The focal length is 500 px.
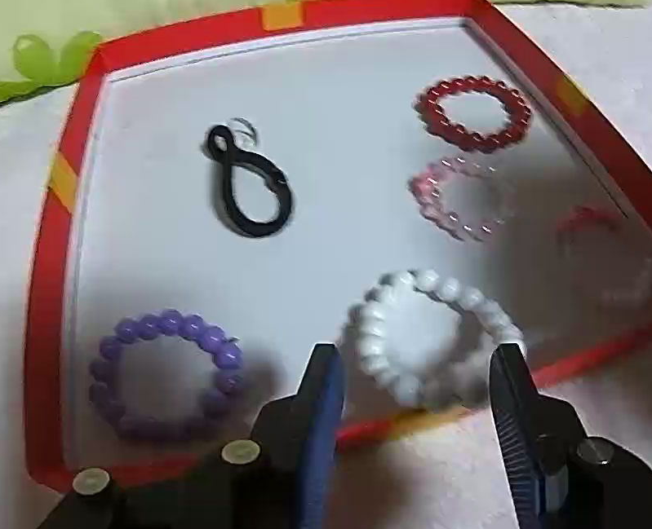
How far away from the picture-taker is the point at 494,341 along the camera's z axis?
176 millimetres

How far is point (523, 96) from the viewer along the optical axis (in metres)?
0.266

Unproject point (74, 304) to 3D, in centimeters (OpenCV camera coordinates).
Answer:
(-10.8, 1.8, 19.4)

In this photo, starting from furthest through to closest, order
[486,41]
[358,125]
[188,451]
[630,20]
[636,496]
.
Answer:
[630,20] > [486,41] > [358,125] > [188,451] > [636,496]

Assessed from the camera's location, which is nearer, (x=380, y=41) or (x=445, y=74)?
(x=445, y=74)

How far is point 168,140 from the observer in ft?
0.828

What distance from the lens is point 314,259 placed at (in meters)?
0.204

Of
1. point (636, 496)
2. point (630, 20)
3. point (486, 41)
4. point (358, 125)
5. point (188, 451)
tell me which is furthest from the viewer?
point (630, 20)

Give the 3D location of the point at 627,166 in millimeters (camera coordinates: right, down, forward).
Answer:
(143, -46, 206)

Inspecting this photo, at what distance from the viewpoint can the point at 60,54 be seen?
284 millimetres

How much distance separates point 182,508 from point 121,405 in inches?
4.26

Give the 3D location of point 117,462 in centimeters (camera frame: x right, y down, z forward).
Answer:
(-7.5, 6.9, 15.5)

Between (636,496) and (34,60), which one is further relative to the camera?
(34,60)

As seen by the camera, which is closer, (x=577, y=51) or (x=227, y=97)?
(x=227, y=97)

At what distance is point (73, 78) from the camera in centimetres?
30.3

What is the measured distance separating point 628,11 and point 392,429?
474mm

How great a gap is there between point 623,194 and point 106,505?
0.791ft

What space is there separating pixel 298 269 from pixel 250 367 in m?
0.046

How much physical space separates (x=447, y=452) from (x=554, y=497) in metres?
0.088

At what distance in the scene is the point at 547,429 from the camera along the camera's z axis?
0.085 meters

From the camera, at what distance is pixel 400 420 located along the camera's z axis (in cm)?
13.9

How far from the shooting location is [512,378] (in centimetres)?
10.3

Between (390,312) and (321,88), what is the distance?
150 mm
